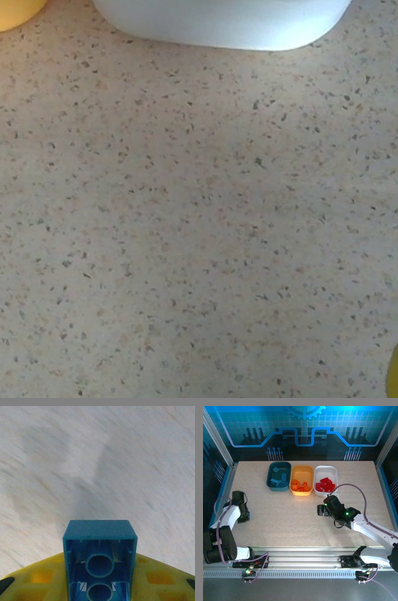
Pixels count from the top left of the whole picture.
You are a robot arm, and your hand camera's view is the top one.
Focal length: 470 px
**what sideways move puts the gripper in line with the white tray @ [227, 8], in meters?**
0.032 meters right, more or less.

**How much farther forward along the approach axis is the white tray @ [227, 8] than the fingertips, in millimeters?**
Roughly 158 millimeters ahead of the tips.

